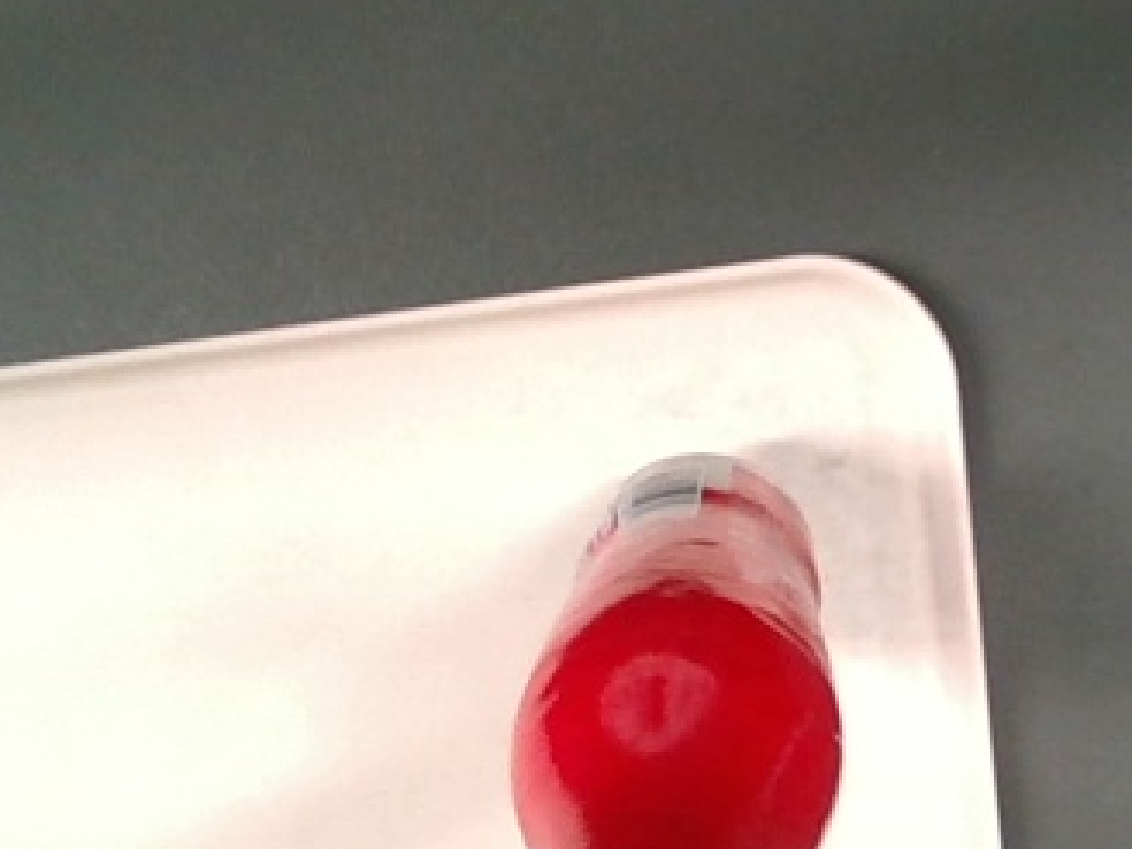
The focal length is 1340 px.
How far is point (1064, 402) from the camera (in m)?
0.317
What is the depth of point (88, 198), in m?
0.324
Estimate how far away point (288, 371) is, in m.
0.329
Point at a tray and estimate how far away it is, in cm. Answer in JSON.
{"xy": [53, 705], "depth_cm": 35.4}
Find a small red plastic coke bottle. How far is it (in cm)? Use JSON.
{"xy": [674, 767], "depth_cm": 16.7}
